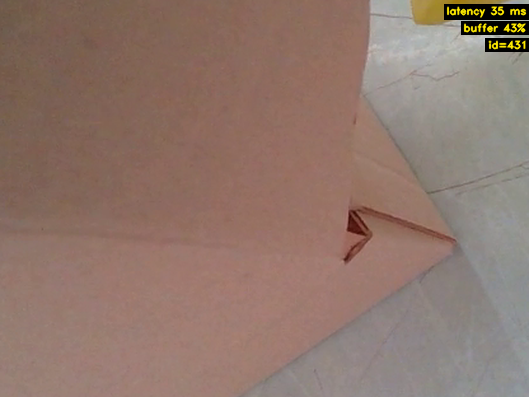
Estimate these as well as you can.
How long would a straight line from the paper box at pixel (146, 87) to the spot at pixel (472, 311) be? 7.3 centimeters.
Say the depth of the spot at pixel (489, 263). 9.0 centimeters.
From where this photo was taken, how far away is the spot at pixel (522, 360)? 8.4 centimeters.
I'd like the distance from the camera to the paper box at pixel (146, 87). 5.0 centimeters.
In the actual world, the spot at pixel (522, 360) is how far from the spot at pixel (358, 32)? 6.4 centimeters.
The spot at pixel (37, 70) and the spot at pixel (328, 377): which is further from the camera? The spot at pixel (328, 377).
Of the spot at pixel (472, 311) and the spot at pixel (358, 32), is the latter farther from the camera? No.
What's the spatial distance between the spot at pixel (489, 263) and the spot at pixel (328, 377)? 4.2 centimeters.
